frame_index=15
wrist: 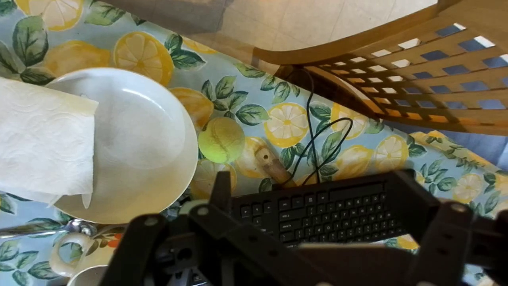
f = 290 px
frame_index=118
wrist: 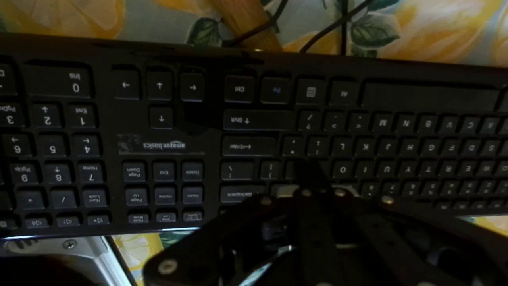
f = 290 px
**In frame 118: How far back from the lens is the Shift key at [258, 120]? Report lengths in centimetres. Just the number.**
19.8

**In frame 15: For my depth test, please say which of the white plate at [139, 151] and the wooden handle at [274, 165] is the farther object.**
wooden handle

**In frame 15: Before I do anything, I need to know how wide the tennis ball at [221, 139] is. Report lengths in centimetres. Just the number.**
7.2

